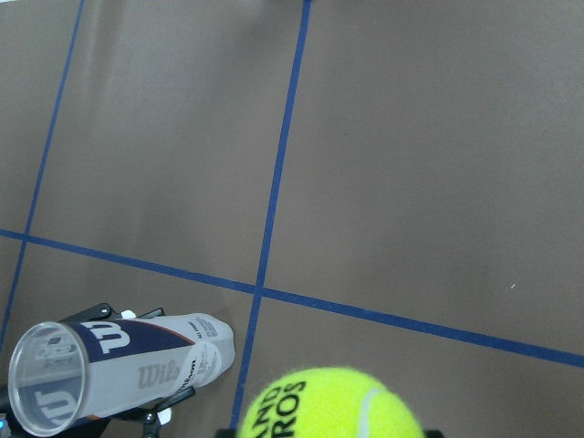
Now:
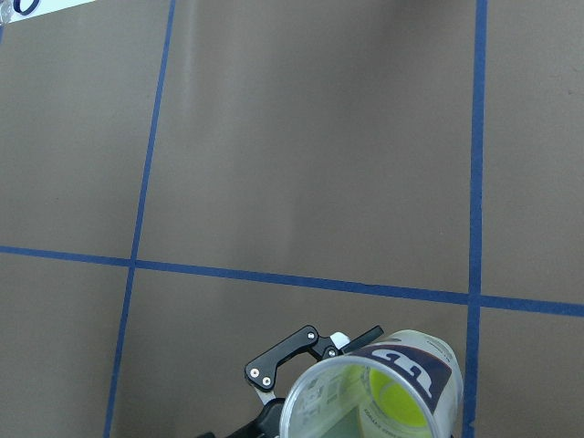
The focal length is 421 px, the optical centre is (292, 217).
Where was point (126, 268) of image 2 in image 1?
[20, 241]
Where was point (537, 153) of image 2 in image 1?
[317, 179]
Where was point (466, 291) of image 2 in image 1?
[254, 283]
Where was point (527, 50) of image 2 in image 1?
[324, 94]
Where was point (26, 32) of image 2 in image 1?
out of view
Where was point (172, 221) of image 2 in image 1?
[58, 205]
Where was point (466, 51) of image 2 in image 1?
[283, 88]
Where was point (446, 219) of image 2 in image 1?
[250, 225]
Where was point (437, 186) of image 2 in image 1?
[247, 198]
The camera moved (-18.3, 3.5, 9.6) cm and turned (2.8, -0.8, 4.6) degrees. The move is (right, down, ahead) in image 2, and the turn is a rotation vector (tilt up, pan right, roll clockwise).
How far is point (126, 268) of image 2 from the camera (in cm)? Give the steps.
Match in image 1: (20, 241)
Lens distortion: small
With the camera's turn undone = (20, 241) rotated by (-2.8, 0.8, -4.6) degrees = (30, 283)
Parallax in x = 30 - 126 = -96 px
Pixels from centre = 30 - 292 = -262 px
Depth = (focal length · move right - pixels from centre · move ahead) / parallax = (421 · (-18.3) - (-262) · 9.6) / (-96) = (-7704.3 - (-2515.2)) / (-96) = -5189.1 / (-96) = 54.1 cm
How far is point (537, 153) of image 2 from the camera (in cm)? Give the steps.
Match in image 1: (317, 179)
Lens distortion: small
With the camera's turn undone = (317, 179) rotated by (-2.8, 0.8, -4.6) degrees = (321, 198)
Parallax in x = 321 - 537 = -216 px
Pixels from centre = 321 - 292 = 29 px
Depth = (focal length · move right - pixels from centre · move ahead) / parallax = (421 · (-18.3) - 29 · 9.6) / (-216) = (-7704.3 - 278.4) / (-216) = -7982.7 / (-216) = 37.0 cm
